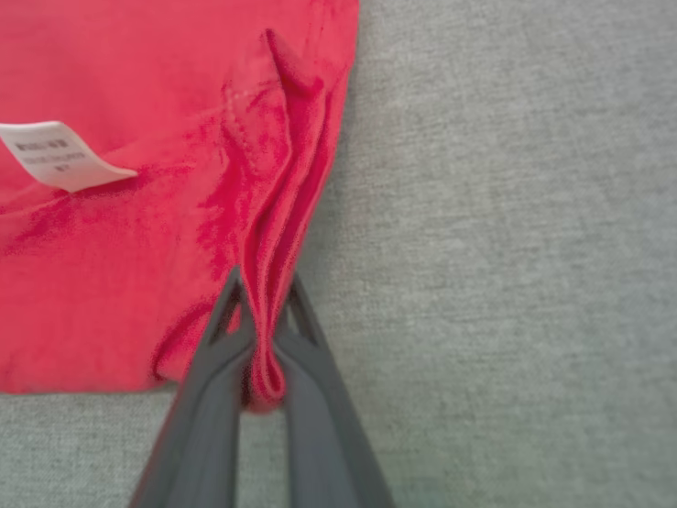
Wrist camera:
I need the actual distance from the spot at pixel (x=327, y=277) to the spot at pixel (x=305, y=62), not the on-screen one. 0.071 m
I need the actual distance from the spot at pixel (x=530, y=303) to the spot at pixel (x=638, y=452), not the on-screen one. 0.037 m
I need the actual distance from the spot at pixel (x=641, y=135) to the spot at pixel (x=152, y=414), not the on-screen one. 0.150 m
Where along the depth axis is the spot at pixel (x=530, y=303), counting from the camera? 0.115 m
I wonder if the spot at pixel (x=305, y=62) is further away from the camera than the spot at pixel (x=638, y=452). yep
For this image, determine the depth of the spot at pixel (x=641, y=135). 0.127 m
